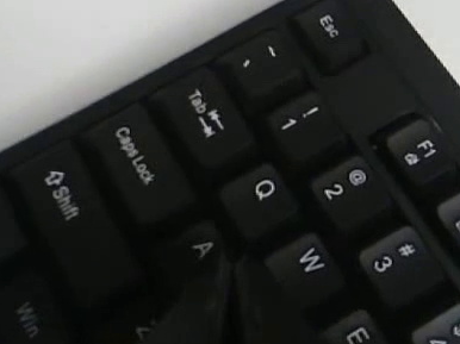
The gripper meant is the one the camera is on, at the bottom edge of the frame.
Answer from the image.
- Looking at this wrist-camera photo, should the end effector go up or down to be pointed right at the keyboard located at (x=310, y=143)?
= up
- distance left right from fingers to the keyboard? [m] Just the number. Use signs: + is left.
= -0.019
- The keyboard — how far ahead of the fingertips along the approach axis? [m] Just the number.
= 0.029
